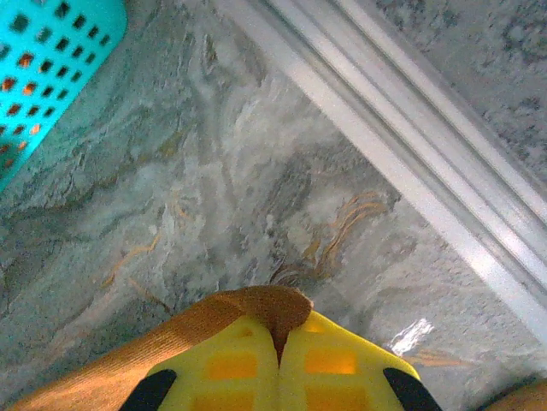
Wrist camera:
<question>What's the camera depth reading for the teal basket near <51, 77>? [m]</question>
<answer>0.13</answer>
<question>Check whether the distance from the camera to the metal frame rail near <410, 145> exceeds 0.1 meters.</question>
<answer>yes</answer>
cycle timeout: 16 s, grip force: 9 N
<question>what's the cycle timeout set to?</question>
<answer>The cycle timeout is set to 16 s.</answer>
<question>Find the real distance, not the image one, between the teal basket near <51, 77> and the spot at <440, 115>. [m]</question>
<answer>0.18</answer>
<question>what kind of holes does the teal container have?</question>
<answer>It has rows of small, squarish holes in its side.</answer>
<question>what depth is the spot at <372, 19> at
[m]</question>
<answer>0.17</answer>
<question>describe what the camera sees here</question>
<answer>A yellow two-finger gripper is pinching brownish-orange cloth above a grey marbled surface, with a teal perforated basket at the top left and a silver metal rail running diagonally on the right.</answer>
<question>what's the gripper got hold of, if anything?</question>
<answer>brown-orange fabric</answer>
